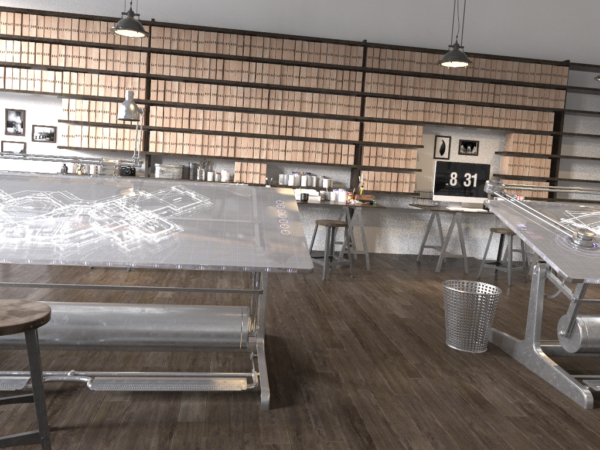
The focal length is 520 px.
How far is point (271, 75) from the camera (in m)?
5.723
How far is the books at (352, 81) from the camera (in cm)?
588.5
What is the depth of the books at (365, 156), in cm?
597.4
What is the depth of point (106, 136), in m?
5.541
